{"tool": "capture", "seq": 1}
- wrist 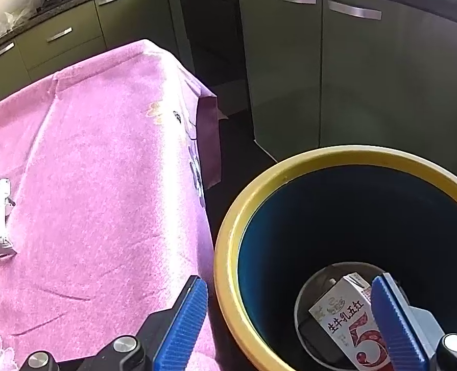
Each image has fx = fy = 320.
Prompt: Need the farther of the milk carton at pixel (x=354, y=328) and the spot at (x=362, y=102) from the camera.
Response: The spot at (x=362, y=102) is farther.

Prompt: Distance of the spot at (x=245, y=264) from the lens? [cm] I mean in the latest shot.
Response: 23.5 centimeters, roughly.

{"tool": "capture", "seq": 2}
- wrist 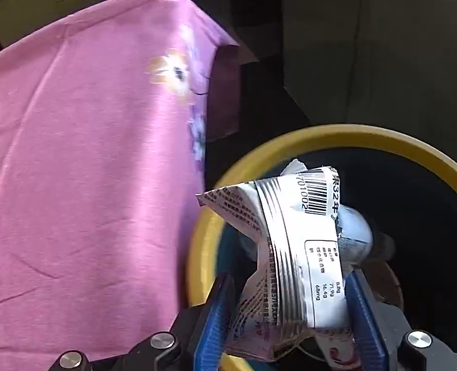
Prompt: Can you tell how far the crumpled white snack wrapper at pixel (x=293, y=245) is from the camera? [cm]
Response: Looks like 10.0 centimeters.

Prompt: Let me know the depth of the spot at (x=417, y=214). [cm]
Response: About 24.2 centimeters from the camera.

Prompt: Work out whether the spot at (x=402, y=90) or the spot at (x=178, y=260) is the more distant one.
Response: The spot at (x=402, y=90) is more distant.

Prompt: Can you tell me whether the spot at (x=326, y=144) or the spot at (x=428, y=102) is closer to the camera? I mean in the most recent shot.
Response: The spot at (x=326, y=144) is the nearer one.

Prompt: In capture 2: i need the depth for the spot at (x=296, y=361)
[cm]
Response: Maybe 26.3 centimeters.

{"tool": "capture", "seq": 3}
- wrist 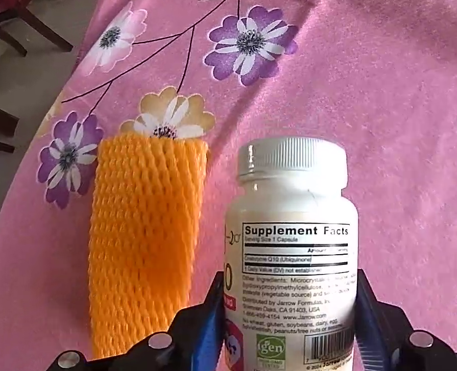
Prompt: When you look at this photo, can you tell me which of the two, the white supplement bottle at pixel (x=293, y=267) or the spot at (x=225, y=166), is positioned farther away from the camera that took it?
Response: Probably the spot at (x=225, y=166).

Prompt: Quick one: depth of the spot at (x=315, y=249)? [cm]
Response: Somewhere near 7.4 centimeters.

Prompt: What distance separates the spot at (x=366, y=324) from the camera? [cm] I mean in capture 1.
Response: That's 23.2 centimeters.

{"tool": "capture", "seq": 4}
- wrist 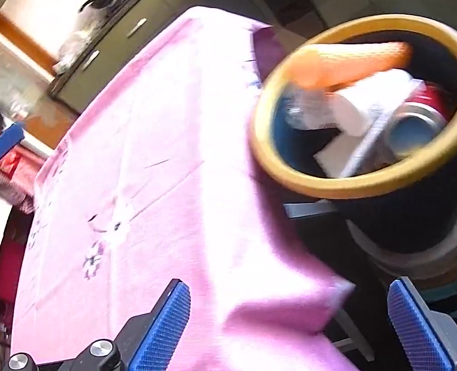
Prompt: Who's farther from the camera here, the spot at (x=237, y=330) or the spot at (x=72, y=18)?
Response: the spot at (x=72, y=18)

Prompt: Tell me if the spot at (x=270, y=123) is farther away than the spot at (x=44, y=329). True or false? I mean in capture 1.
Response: true

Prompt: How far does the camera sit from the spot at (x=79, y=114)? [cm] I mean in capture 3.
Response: 21.0 centimeters from the camera.

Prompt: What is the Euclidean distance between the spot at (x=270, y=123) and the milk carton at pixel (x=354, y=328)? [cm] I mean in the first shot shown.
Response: approx 89.0 centimeters

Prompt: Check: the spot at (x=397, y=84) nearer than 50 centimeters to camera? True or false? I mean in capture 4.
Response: true

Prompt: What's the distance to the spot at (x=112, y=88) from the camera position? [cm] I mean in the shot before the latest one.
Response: The camera is 20.6 centimeters from the spot at (x=112, y=88).

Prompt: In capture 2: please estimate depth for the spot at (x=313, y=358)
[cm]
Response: 25.9 centimeters or so.

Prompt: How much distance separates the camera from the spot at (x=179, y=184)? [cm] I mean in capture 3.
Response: The spot at (x=179, y=184) sits about 14.9 centimeters away.

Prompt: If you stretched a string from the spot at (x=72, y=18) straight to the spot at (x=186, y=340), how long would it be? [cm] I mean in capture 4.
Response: About 242.4 centimeters apart.

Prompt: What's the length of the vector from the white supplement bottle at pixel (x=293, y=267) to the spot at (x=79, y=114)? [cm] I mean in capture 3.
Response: Looks like 20.0 centimeters.

